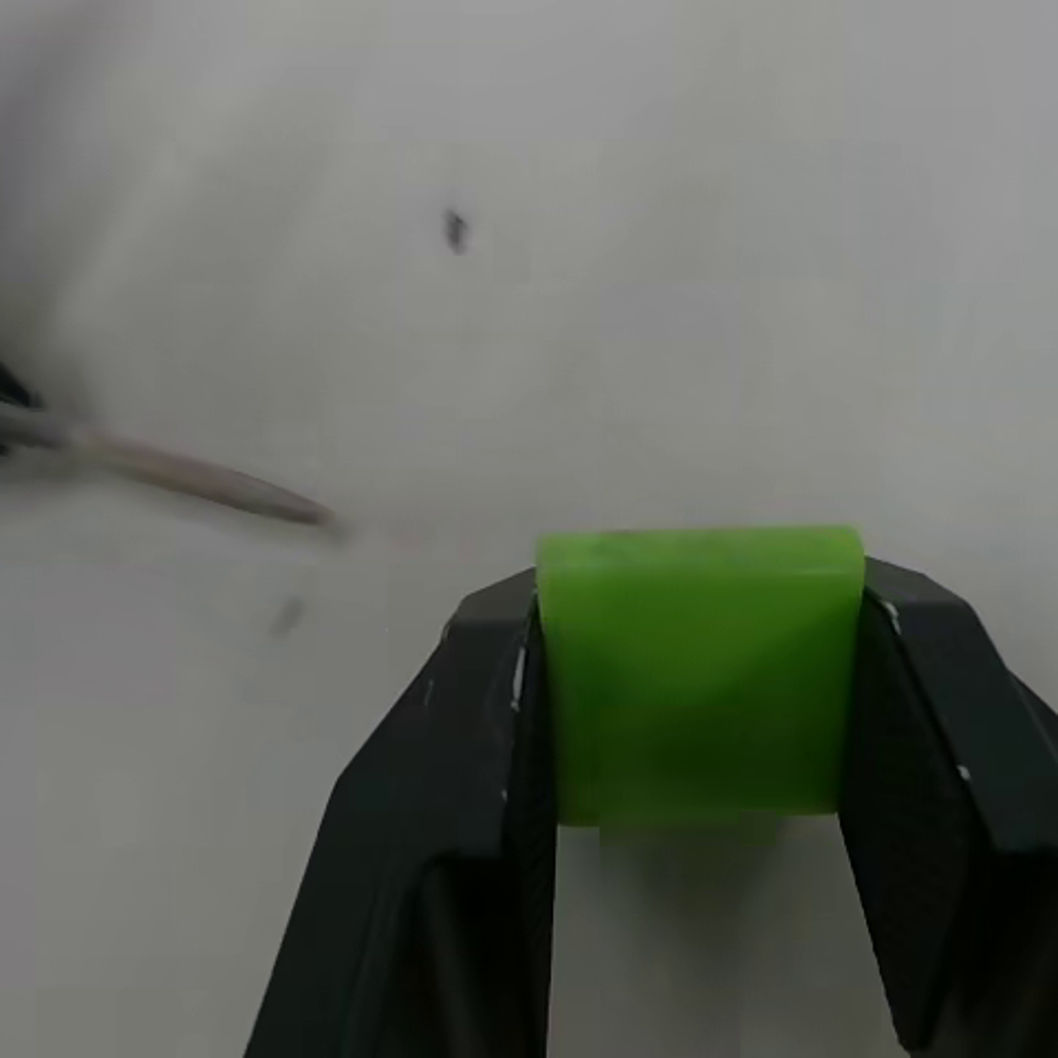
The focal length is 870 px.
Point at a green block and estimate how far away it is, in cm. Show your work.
Location: (699, 649)
Opposite edges: (699, 532), (708, 821)
Apparent span = √((708 − 699)² + (821 − 532)²) = 289 px
True span ≈ 2.8 cm
Distance from the camera = focal length × true span / apparent span = 870 × 2.8 / 289 = 8.4 cm
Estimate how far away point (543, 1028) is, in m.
0.068
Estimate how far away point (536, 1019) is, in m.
0.067
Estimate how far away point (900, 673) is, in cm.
6.9
